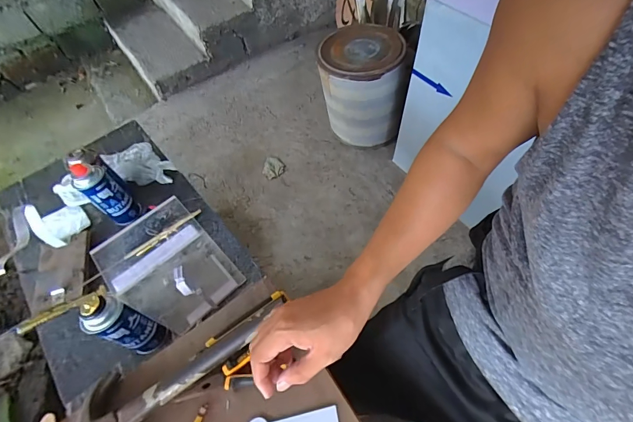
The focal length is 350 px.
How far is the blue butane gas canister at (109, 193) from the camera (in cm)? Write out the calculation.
Opposite edges: (72, 161), (135, 220)
Physical size ≈ 20.7 cm
Apparent size = sqrt((135 - 72)^2 + (220 - 161)^2) = 86 px
Depth = focal length * physical size / apparent size = 350 * 20.7 / 86 = 84.2 cm
